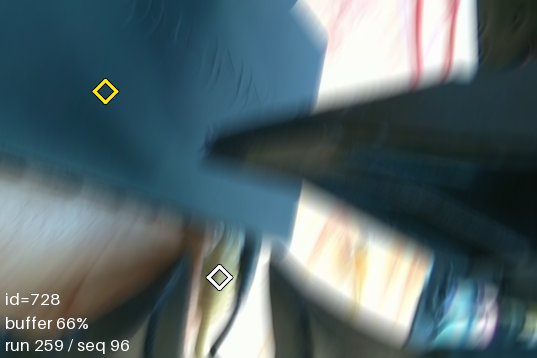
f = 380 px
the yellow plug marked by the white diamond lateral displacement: Left: 0.3 centimeters
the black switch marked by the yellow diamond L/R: Left
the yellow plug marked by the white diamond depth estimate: 14.6 centimeters
